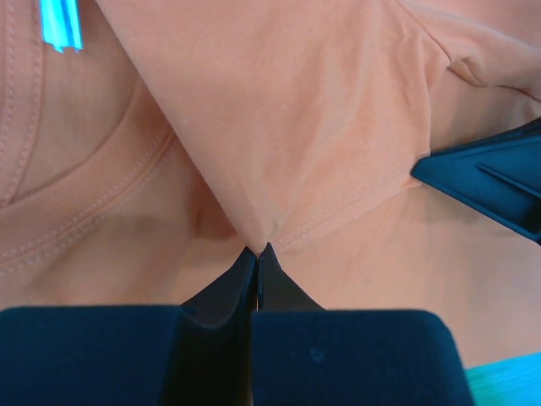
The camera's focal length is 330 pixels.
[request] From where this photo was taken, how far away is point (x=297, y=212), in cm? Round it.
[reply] Maybe 18 cm.
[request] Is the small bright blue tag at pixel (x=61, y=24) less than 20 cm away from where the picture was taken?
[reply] yes
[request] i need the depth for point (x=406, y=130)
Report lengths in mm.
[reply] That's 200 mm.
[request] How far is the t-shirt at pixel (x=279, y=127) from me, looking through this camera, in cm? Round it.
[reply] It's 16 cm away.
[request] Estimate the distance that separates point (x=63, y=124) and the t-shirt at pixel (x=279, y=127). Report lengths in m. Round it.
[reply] Straight line: 0.09 m.
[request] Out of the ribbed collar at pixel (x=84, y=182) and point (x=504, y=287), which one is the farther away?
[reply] Point (x=504, y=287), I'd say.
